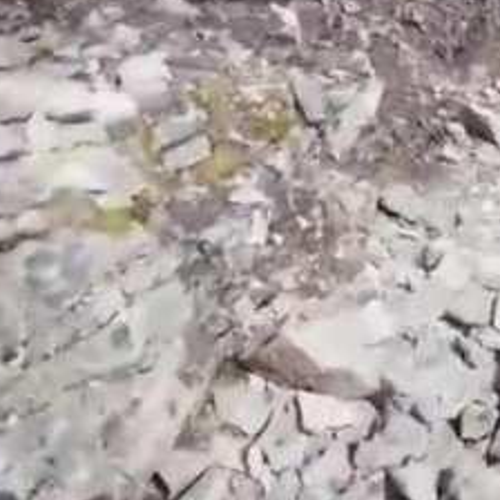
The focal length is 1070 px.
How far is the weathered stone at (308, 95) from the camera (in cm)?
773.4
